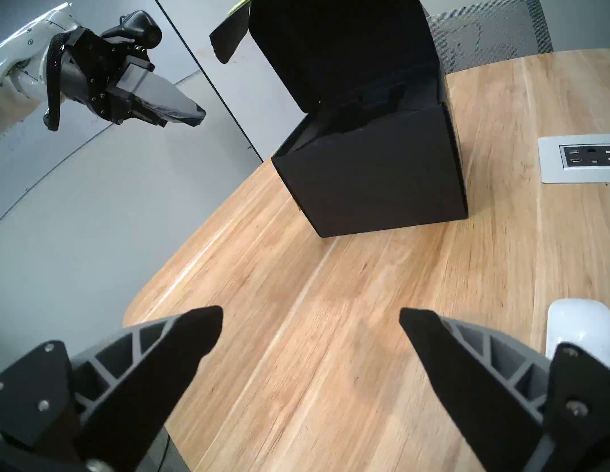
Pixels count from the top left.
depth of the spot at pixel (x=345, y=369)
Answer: Approx. 268 mm.
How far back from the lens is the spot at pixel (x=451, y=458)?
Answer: Approx. 170 mm.
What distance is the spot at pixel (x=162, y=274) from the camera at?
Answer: Approx. 677 mm.
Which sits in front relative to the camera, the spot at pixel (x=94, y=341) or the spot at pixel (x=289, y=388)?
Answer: The spot at pixel (x=289, y=388).
